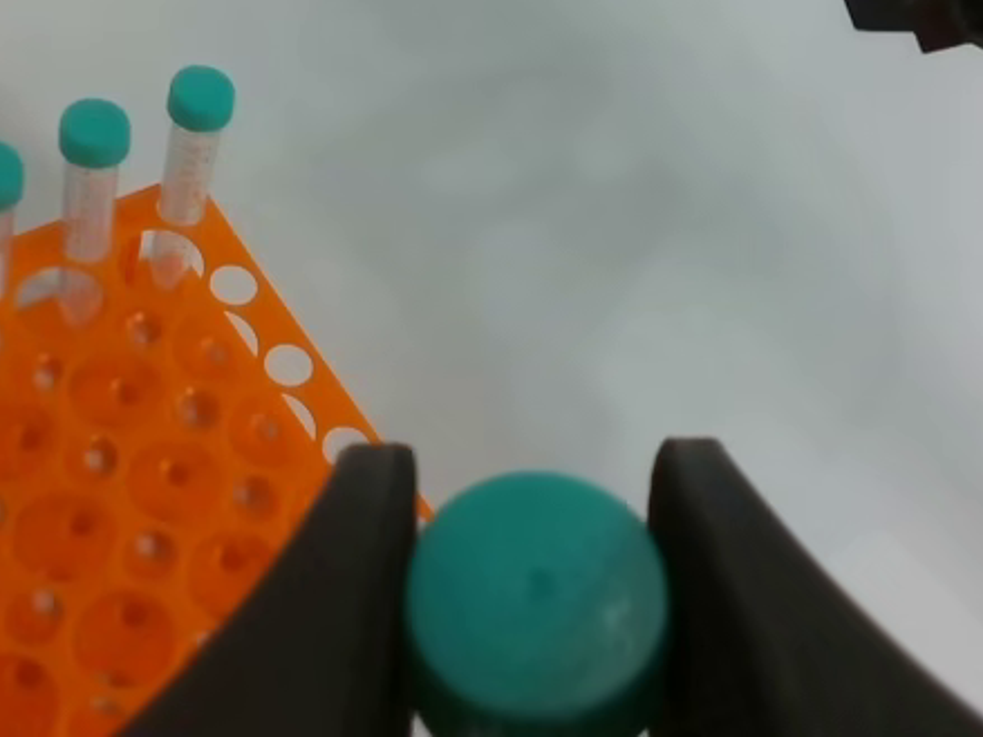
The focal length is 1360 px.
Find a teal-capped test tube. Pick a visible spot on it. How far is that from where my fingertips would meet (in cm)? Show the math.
Where the fingertips would meet: at (532, 535), depth ≈ 12.4 cm
Teal-capped test tube: at (538, 617), depth ≈ 10.3 cm
Ahead = object depth - fingertip depth = 10.3 - 12.4 = -2.1 cm
Right of the fingertips ≈ 0.0 cm
Down from the fingertips ≈ 0.1 cm
Total distance = sqrt(ahead^2 + right^2 + down^2) = sqrt((-2.1)^2 + 0.0^2 + 0.1^2) = 2.1 cm
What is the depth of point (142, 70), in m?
0.55
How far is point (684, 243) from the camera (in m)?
0.58
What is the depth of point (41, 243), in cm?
43.4
